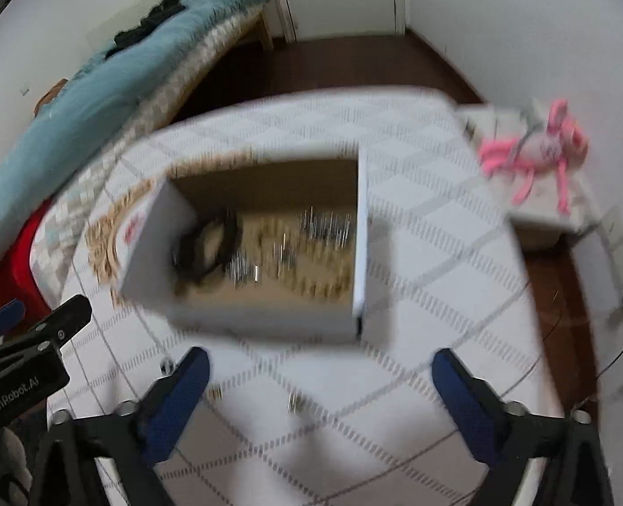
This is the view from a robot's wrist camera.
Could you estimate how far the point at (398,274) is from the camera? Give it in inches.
8.4 in
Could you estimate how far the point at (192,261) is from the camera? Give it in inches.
9.3 in
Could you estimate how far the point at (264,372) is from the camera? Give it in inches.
7.6 in
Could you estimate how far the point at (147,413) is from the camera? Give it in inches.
2.4 in
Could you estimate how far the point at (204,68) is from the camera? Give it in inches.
29.3 in
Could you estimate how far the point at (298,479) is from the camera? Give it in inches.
5.8 in
